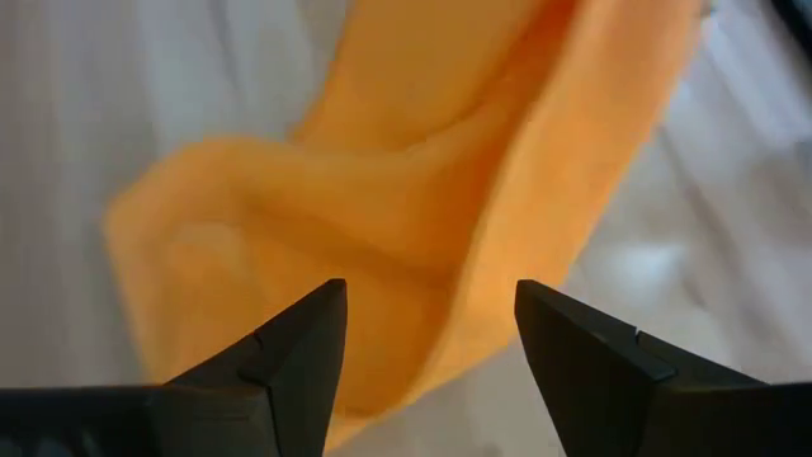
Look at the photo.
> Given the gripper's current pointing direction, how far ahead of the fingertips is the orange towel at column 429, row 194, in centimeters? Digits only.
10.4
